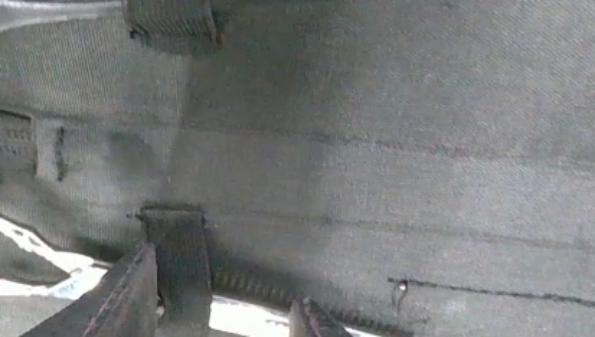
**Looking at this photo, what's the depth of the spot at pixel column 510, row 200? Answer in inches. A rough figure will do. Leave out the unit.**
6

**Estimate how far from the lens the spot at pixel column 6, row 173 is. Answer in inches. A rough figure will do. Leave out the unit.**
6

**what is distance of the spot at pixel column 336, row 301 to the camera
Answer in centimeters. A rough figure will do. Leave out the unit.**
16

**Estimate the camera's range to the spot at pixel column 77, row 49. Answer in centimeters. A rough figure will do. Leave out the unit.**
14

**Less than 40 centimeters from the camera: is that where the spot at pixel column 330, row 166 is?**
yep

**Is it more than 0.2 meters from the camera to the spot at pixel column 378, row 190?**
nope

